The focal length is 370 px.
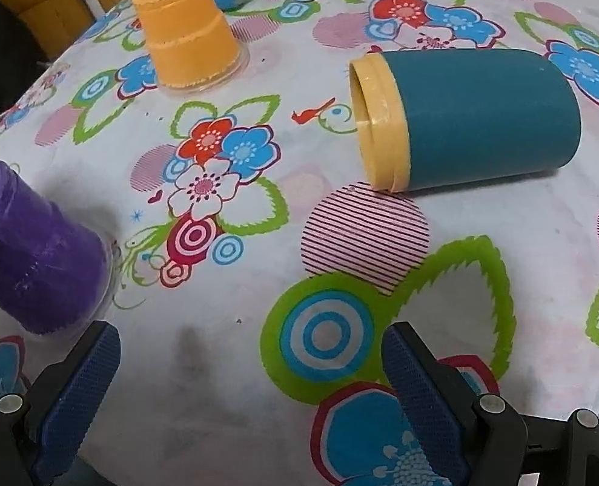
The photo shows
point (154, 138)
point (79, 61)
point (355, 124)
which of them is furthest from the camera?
point (79, 61)

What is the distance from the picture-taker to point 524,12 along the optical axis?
9.82 inches

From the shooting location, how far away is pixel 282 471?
0.121 meters

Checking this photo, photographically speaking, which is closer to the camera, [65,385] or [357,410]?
[65,385]

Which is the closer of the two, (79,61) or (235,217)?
(235,217)

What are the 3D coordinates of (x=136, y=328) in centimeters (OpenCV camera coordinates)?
(-7.6, 4.1, 16.1)

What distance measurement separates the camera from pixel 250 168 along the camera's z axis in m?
0.200

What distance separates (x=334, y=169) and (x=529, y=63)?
0.377ft

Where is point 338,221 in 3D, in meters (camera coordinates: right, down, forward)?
(0.018, -0.010, 0.173)

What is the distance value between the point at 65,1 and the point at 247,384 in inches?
38.19

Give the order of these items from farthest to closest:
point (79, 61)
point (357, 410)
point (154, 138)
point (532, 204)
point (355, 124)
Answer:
point (79, 61), point (154, 138), point (355, 124), point (532, 204), point (357, 410)

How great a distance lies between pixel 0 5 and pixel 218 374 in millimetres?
1094

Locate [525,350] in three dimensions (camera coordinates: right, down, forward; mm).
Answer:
(93, 44, 128)

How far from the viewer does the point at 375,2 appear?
283 millimetres

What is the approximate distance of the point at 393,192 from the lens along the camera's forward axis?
0.161m

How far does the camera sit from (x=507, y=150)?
139 mm

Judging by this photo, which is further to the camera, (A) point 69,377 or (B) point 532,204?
(B) point 532,204

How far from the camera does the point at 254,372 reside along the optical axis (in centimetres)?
14.3

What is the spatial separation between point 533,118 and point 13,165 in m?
0.383

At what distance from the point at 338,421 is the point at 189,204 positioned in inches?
5.21

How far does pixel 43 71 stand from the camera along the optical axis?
0.785 metres

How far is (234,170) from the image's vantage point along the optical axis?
20.1 cm

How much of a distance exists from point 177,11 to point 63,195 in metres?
0.150
